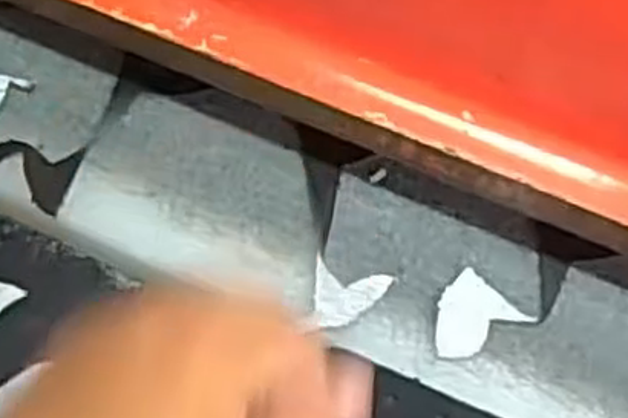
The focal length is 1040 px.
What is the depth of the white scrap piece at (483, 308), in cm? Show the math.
Opposite edges: (464, 267), (535, 323)
True size ≈ 4.1 cm
Size in the image = √((535 - 464)² + (323 - 267)²) = 90 px
Distance from the camera = focal length × true size / size in the image = 1040 × 4.1 / 90 = 47.4 cm
